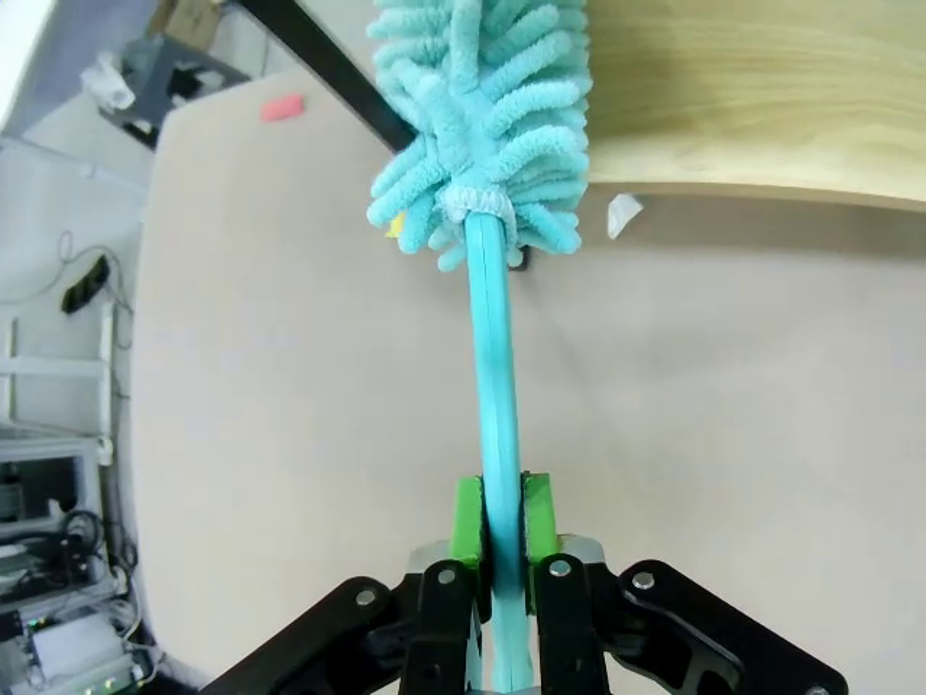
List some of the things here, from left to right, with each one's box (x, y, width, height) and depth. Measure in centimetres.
1. black power strip: [61, 255, 49, 61], 168.6 cm
2. red eraser: [260, 94, 45, 28], 42.6 cm
3. light wooden board: [589, 0, 337, 208], 16.7 cm
4. white paper scrap: [608, 194, 36, 45], 34.3 cm

